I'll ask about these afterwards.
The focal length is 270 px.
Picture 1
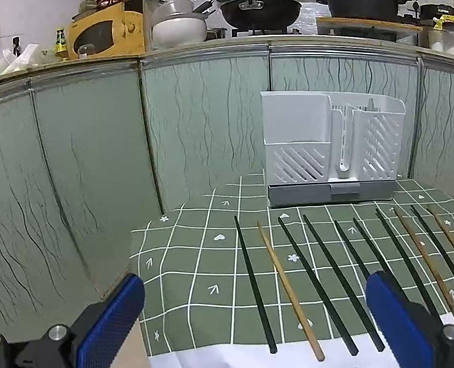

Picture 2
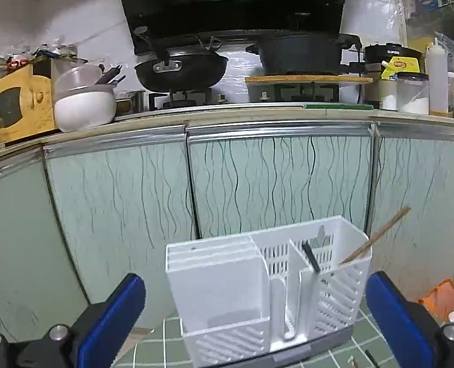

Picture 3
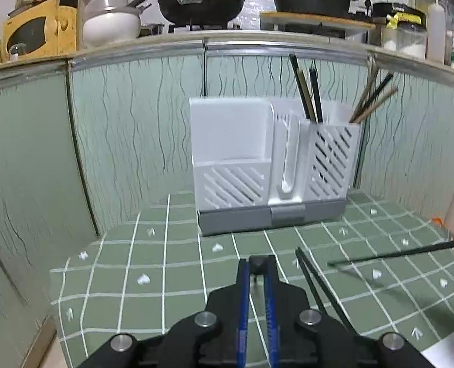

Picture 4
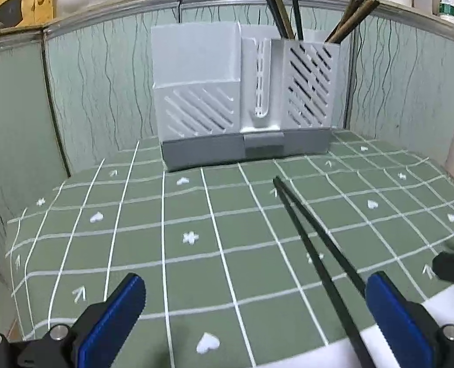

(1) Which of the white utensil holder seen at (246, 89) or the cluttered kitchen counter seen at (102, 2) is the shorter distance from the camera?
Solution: The white utensil holder
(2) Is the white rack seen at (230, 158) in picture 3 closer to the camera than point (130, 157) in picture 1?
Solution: Yes
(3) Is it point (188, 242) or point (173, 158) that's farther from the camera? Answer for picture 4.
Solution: Point (173, 158)
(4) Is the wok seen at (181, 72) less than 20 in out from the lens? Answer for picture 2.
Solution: No
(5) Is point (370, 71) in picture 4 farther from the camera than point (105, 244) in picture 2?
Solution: No
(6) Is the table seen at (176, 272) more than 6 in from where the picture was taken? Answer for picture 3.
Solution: Yes
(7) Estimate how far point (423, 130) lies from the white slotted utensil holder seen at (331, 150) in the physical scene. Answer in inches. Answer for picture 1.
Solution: Roughly 18.8 in
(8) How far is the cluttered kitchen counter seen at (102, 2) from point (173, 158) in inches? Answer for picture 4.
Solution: Roughly 23.6 in
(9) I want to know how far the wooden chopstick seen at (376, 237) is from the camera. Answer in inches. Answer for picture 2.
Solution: Roughly 10.8 in
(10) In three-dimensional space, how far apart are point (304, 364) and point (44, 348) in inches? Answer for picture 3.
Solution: Roughly 34.4 in
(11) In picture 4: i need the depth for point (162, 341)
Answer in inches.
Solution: Roughly 5.8 in
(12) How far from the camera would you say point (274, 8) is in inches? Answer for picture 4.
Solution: Roughly 9.9 in
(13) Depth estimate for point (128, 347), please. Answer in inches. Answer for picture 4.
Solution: Roughly 5.6 in
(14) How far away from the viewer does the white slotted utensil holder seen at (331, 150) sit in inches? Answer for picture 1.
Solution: Roughly 16.0 in
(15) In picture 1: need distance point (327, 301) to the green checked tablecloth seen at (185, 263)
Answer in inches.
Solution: Roughly 7.1 in
